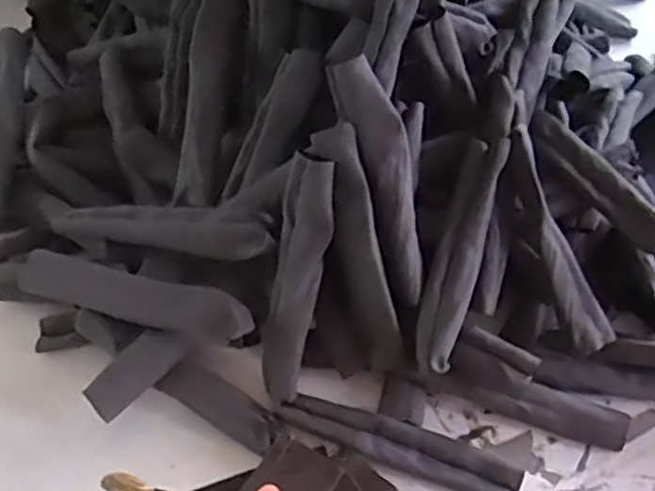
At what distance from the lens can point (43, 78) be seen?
2.494 ft

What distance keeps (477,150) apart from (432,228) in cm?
7.3

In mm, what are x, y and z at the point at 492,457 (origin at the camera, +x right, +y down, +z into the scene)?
(122, 156, 529)

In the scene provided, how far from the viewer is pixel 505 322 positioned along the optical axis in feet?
2.049

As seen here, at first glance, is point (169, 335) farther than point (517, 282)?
No

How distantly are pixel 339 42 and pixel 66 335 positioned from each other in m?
0.322

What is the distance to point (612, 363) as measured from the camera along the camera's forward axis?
1.865 ft

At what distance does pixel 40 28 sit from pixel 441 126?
47.7 cm

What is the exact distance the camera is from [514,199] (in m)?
0.587

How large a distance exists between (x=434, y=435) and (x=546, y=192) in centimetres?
22.0

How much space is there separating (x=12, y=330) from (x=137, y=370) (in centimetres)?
13.0

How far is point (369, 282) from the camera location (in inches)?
21.20

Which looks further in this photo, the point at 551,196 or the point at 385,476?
the point at 551,196

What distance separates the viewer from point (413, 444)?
1.754 ft

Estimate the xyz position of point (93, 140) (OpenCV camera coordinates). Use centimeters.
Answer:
(-22.6, -10.2, 70.1)

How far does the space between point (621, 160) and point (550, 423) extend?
0.232 m

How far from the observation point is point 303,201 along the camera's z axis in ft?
1.709

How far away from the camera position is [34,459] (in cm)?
53.5

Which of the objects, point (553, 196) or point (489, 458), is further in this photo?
point (553, 196)

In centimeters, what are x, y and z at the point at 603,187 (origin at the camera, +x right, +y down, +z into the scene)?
(22.7, -4.8, 58.8)

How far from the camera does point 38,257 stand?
0.562 meters
